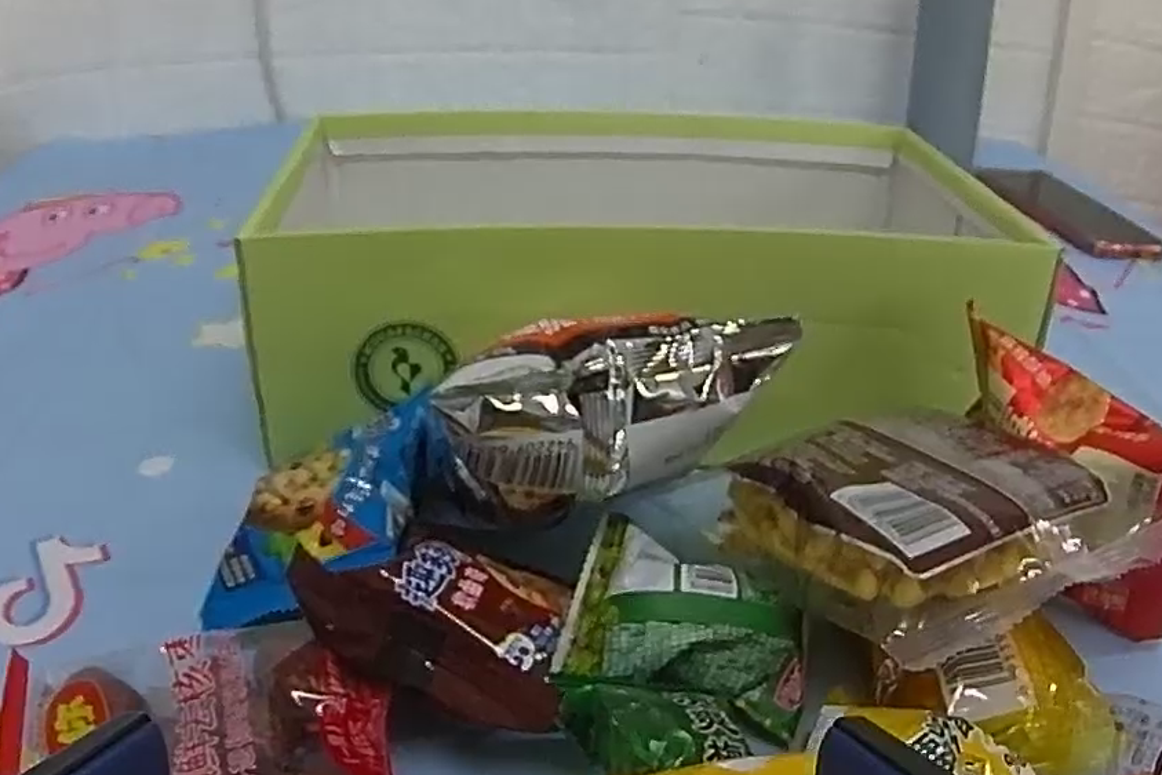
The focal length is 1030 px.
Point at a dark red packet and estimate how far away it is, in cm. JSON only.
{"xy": [439, 617], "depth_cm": 23.8}
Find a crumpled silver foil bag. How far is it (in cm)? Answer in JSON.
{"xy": [603, 418], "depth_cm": 25.0}
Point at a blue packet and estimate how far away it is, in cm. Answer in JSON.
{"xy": [330, 501], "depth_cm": 28.0}
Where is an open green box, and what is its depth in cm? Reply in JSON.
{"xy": [647, 280], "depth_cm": 32.5}
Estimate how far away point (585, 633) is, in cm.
26.4
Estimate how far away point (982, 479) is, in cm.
23.8
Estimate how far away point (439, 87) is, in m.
0.767
